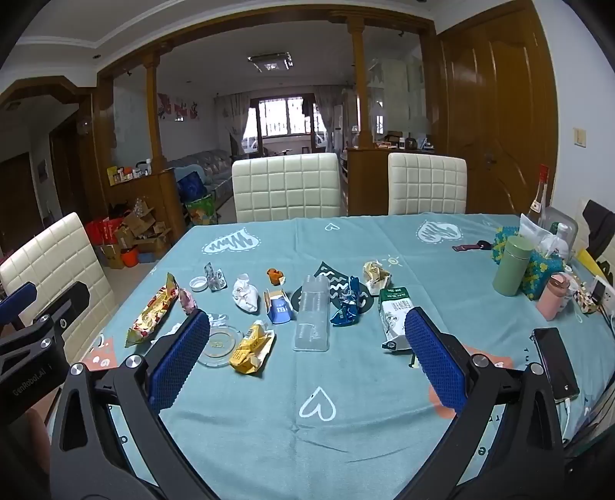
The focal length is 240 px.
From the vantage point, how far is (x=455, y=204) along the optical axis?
2.941 ft

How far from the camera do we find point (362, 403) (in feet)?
0.782

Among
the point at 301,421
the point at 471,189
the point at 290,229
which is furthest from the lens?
the point at 471,189

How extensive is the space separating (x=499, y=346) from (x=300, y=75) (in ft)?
18.120

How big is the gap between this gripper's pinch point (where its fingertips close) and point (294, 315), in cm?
27.5

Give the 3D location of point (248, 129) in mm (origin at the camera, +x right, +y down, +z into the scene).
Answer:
(-1347, -2694, 4883)

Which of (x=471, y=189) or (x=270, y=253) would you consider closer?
(x=270, y=253)

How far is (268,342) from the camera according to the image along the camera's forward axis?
0.332 meters

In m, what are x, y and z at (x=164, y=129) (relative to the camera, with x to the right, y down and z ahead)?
(-2.381, -1.959, 3.095)

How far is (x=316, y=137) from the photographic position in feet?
16.511

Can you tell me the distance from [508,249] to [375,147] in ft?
6.140

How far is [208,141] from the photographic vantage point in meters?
4.820

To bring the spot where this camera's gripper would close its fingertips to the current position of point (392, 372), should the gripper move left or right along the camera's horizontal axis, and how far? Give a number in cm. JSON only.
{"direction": "right", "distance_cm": 11.4}

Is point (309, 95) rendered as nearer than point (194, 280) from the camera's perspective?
No

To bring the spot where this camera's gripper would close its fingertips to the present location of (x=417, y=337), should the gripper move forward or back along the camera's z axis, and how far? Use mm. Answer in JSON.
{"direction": "back", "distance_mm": 30}

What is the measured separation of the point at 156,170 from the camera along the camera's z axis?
2.025 metres

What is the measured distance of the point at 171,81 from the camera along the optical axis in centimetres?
295.8

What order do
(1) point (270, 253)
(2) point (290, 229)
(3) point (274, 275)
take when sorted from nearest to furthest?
(3) point (274, 275) < (1) point (270, 253) < (2) point (290, 229)

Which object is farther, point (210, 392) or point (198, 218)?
point (198, 218)

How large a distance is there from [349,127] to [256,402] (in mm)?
5412

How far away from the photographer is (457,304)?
37.2cm

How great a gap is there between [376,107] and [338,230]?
91.89 inches

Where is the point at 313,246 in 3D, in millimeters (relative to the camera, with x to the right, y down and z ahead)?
(16, -1, 607)

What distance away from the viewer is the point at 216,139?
5.098m

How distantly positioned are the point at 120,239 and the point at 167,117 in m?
2.472

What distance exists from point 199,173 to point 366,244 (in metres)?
2.859

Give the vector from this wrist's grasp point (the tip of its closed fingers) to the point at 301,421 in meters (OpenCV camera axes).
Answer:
(-0.007, 0.167, 0.093)
